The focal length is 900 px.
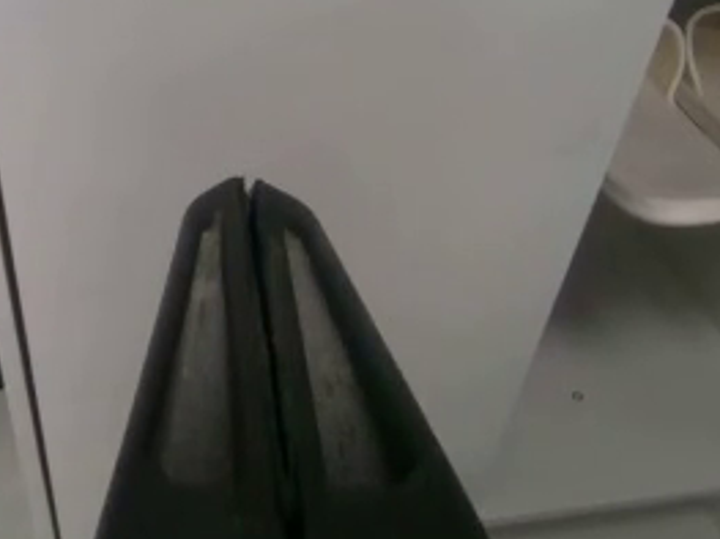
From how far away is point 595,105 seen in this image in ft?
1.190

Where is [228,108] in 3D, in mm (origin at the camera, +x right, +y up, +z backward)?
(-46, 56, -306)

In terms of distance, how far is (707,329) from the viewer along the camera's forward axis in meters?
0.759

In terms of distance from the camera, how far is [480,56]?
32.9 cm

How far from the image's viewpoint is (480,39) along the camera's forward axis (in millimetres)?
324

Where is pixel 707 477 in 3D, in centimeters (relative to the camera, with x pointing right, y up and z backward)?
(22.7, -13.9, -66.1)

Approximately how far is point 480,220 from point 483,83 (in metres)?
0.068

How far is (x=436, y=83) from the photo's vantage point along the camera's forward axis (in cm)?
33.0

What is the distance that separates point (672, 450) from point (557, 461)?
0.273 ft

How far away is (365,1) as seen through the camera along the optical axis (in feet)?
0.975

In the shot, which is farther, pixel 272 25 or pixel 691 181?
pixel 691 181

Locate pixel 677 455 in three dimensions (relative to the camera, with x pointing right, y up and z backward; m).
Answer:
(0.212, -0.127, -0.671)

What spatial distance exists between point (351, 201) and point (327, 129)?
38 millimetres

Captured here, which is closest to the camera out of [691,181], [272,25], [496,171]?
[272,25]

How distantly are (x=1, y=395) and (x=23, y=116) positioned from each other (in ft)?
1.858

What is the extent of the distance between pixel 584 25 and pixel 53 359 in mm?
240

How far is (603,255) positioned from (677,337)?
8.8 cm

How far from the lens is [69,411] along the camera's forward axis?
1.252 feet

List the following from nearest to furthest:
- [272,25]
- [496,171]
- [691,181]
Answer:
1. [272,25]
2. [496,171]
3. [691,181]

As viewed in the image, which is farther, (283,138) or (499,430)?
(499,430)

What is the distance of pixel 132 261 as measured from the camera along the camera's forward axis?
0.337 m

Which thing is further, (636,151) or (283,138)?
(636,151)

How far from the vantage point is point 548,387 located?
27.09 inches
